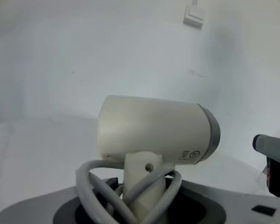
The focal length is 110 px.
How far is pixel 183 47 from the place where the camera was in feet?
1.454

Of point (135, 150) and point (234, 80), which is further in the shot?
point (234, 80)

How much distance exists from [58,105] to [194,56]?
2.374 ft

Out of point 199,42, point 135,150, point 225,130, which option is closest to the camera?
point 135,150

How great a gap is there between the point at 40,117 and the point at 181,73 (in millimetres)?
824

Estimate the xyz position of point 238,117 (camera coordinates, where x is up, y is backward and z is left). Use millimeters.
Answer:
(-17, -481, -536)

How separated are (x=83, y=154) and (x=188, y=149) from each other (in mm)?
308

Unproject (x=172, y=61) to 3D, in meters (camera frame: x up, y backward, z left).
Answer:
(0.226, -0.458, -0.144)

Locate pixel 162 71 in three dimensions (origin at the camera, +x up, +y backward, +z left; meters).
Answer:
(0.180, -0.469, -0.096)

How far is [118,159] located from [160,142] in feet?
0.138

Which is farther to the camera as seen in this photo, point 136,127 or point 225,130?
point 225,130

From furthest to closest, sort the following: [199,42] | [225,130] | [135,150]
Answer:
[225,130] → [199,42] → [135,150]

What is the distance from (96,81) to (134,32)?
0.279 metres

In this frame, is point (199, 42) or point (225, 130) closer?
point (199, 42)

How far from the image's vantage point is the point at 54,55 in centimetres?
47.1

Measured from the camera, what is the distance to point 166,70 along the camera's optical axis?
46.8cm

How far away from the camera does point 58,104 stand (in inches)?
20.49

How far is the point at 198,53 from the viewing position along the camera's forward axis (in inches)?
17.46

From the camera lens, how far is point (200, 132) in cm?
10.1

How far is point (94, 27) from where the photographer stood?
0.440 meters

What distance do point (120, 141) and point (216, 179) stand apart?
0.370 meters

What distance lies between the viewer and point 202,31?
420 mm

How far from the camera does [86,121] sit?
19.46 inches
